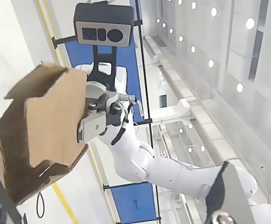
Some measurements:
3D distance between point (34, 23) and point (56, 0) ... 0.4 meters
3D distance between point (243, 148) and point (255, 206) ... 5.6 meters
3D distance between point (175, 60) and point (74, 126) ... 7.8 meters
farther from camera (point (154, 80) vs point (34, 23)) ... Point (154, 80)
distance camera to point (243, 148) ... 5.5 meters
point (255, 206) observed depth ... 0.5 meters
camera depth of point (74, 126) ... 0.2 meters
